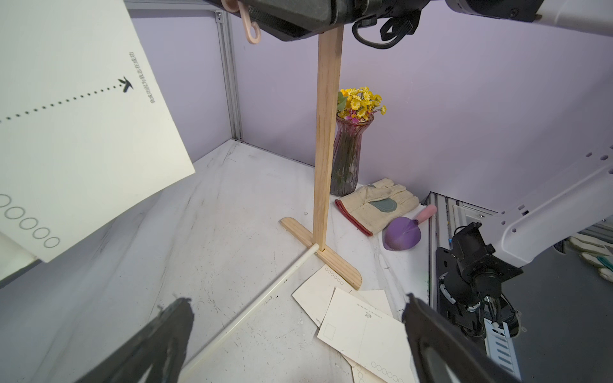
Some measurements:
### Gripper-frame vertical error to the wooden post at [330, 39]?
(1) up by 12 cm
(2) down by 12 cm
1

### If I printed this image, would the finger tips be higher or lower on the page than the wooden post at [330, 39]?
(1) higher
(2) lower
2

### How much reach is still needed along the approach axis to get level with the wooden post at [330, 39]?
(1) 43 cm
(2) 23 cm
2

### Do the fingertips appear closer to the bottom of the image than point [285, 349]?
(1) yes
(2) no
2

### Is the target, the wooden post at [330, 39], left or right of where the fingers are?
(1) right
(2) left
1

